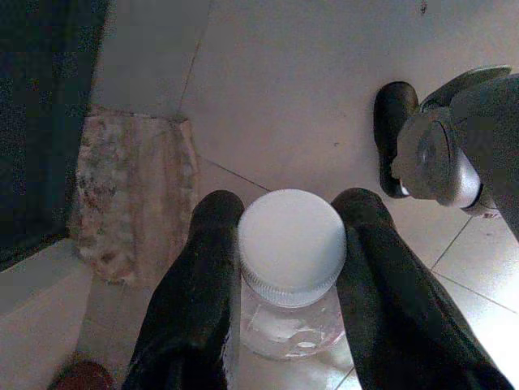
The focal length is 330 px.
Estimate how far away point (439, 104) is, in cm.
27.6
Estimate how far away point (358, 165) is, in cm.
60.7
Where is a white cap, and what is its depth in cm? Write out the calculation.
Location: (290, 231)
Endpoints: (292, 189), (292, 306)
Size in pixels = 306 - 189 = 117 px
True size ≈ 2.9 cm
Distance from the camera = focal length · true size / size in pixels = 330 · 2.9 / 117 = 8.2 cm
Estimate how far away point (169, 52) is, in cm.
62.4
